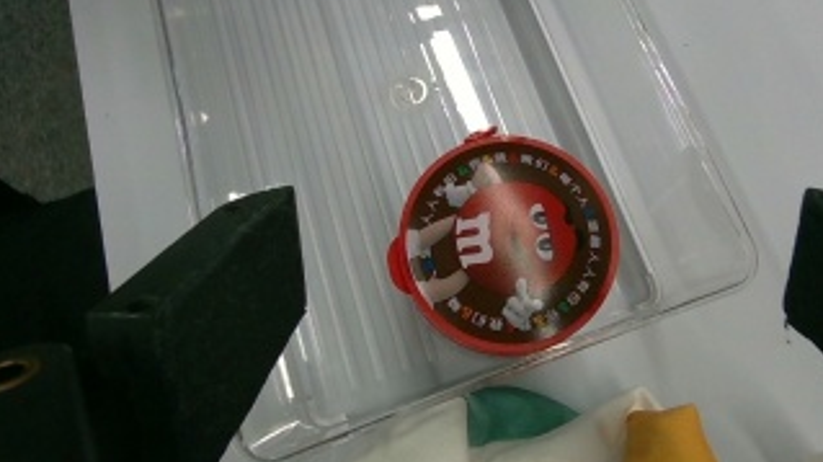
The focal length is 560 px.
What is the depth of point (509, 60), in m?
0.27
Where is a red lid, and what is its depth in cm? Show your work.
Position in the image: (504, 249)
Opposite edges: (430, 167), (584, 321)
Size in pixels = sqrt((584 - 430)^2 + (321 - 167)^2) = 218 px
Physical size: about 6.2 cm
Distance from the camera = focal length * physical size / size in pixels = 560 * 6.2 / 218 = 15.9 cm
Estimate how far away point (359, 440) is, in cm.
20.9
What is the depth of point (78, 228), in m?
0.29
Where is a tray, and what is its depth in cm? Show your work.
Position in the image: (398, 14)
Opposite edges: (186, 166), (663, 65)
Size in pixels = sqrt((663 - 186)^2 + (166 - 65)^2) = 488 px
Physical size: about 22.5 cm
Distance from the camera = focal length * physical size / size in pixels = 560 * 22.5 / 488 = 25.8 cm
